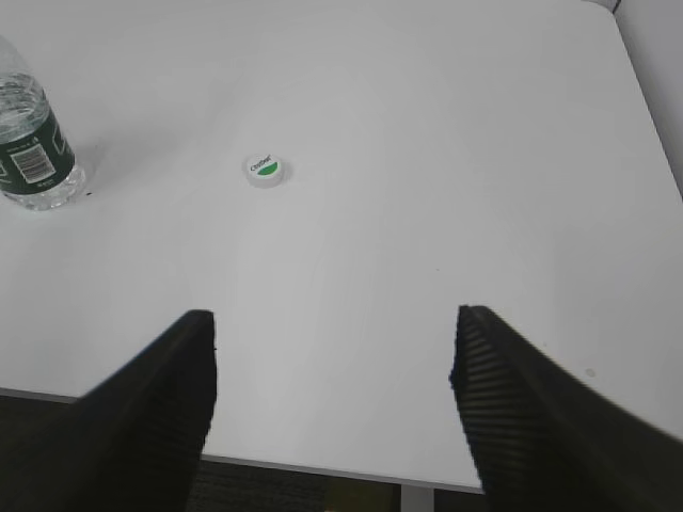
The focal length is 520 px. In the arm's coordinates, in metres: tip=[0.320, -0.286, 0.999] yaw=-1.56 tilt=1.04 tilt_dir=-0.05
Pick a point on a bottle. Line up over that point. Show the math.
Bottle: pixel (32, 140)
Spot straight below the gripper: (295, 503)
Offset right in the picture ≈ -0.189 m
Offset up in the picture ≈ 0.217 m
Picture right, in the arm's axes = (cos(yaw), sin(yaw)) = (cos(-1.56), sin(-1.56)) = (0.011, -1.000)
Picture up, in the arm's axes = (-sin(yaw), cos(yaw)) = (1.000, 0.011)
Move = offset right × picture right + offset up × picture up = -0.189 × (0.011, -1.000) + 0.217 × (1.000, 0.011) = (0.215, 0.191) m
Target = tip + move = (0.320, -0.286) + (0.215, 0.191) = (0.535, -0.095) m
Length of the move = √(0.215² + 0.191²) = 0.288 m
Lined up already (within 0.02 m)? 0.288 ≥ 0.02, so no
